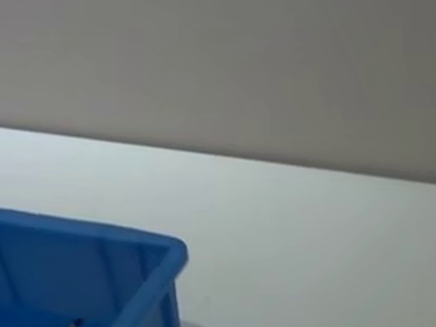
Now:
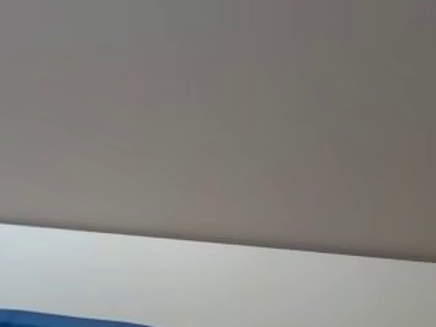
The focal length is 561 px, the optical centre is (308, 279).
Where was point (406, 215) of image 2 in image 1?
[408, 132]
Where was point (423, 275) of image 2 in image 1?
[422, 195]
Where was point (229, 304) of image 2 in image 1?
[221, 215]
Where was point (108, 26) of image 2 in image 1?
out of view
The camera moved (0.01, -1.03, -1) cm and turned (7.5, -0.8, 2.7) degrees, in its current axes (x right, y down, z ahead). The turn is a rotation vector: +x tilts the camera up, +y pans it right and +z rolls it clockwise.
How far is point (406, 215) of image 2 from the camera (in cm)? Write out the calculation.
Match in image 1: (408, 132)
Lens distortion: small
Without the rotation = (408, 132) rotated by (-7.5, 0.8, -2.7) degrees = (408, 203)
Disparity in y = 203 − 215 = -12 px
Pixels from centre = 203 − 279 = -76 px
Depth = (focal length × move down − pixels from centre × move ahead) ÷ disparity = (561 × (-1.03) − (-76) × (-1)) ÷ (-12) = (-577.83 − 76) ÷ (-12) = -653.83 ÷ (-12) = 54.5 cm
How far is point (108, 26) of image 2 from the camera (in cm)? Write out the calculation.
Match in image 1: out of view, so can't triangulate
Depth by eye ≈ 50.5 cm
